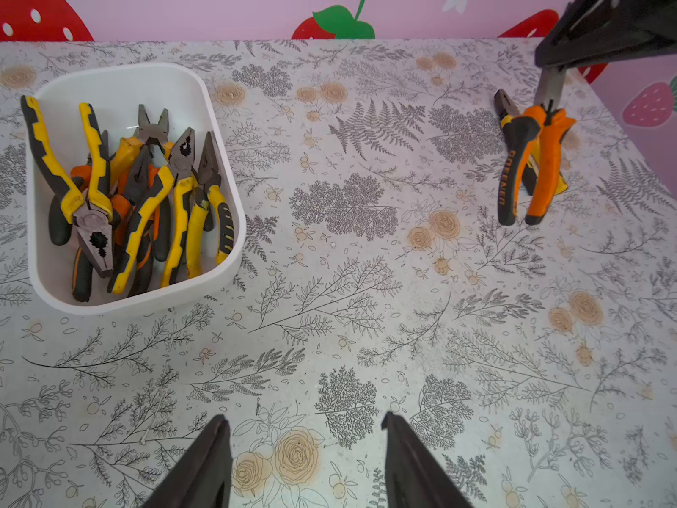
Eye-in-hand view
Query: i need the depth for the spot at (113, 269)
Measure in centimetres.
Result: 21 centimetres
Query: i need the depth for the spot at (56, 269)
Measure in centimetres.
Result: 21 centimetres
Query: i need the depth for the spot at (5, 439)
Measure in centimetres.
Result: 19 centimetres
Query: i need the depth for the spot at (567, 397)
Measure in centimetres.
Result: 29 centimetres
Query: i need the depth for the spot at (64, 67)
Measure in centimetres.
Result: 34 centimetres
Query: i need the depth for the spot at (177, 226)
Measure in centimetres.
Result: 26 centimetres
